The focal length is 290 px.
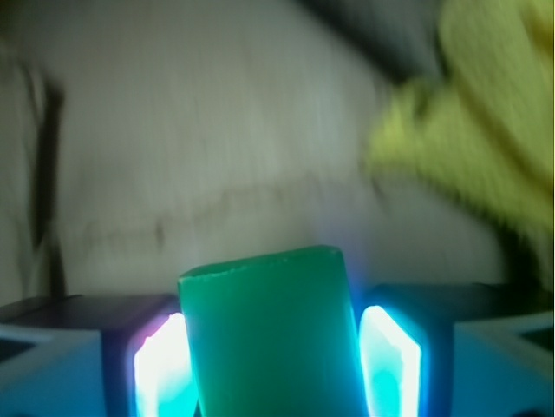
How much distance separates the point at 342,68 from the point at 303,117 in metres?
0.015

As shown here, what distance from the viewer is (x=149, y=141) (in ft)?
0.225

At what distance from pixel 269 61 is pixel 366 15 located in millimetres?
27

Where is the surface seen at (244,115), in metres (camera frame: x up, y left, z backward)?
(0.023, 0.005, -0.068)

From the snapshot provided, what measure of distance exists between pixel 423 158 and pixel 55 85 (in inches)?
3.73

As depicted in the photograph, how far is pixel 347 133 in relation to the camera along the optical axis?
0.219 ft

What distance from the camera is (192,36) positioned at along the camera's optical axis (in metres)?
0.069

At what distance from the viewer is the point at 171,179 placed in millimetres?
68

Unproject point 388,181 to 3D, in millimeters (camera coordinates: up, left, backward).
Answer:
(7, -29, -66)

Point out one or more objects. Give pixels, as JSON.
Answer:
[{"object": "green block", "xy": [270, 334]}]

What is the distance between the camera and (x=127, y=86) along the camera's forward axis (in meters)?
0.069

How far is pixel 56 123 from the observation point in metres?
0.070

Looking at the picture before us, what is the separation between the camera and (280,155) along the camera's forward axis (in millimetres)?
67

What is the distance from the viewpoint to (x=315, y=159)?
67mm
